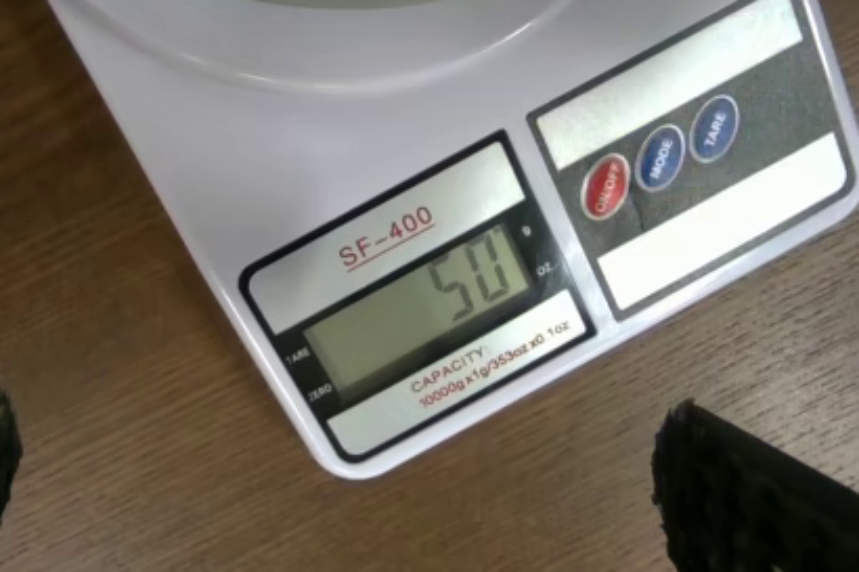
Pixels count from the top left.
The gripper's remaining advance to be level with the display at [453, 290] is 6.1 centimetres.
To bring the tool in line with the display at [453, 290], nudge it right.
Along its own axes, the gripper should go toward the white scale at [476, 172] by 2.9 centimetres right and 1.0 centimetres up.
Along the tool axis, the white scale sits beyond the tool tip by 6.8 centimetres.
